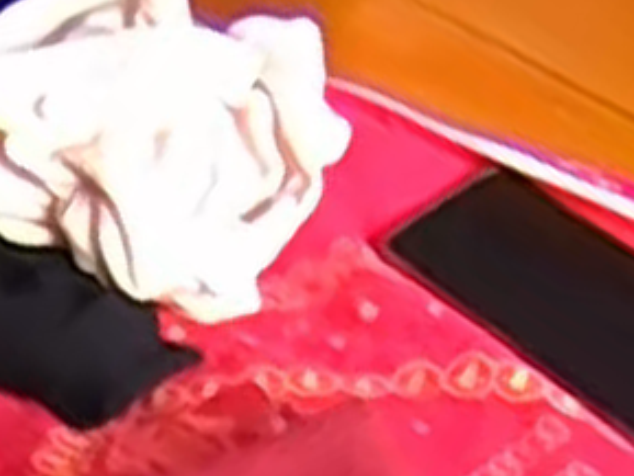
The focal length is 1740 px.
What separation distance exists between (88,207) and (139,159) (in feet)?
0.101

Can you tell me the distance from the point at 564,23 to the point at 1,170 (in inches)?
10.07

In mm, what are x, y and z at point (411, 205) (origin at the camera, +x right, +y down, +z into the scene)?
(43, -15, 808)

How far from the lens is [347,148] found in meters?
0.820

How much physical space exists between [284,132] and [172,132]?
0.059 m

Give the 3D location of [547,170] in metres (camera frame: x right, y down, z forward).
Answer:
(0.102, -0.031, 0.793)

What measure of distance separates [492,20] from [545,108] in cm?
4.7

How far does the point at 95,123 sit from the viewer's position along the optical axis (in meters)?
0.749

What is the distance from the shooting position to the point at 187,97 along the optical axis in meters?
0.768

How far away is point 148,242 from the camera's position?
0.747m

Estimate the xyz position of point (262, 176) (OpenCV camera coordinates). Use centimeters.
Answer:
(-2.5, -2.8, 78.6)

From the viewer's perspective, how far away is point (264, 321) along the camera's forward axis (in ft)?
2.467

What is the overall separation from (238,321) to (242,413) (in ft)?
0.238

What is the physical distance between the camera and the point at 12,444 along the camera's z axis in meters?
0.673

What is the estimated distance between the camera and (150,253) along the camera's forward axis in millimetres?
747

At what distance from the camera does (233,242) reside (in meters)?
0.748

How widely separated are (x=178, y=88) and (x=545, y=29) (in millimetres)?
164

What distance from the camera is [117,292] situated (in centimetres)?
74.4
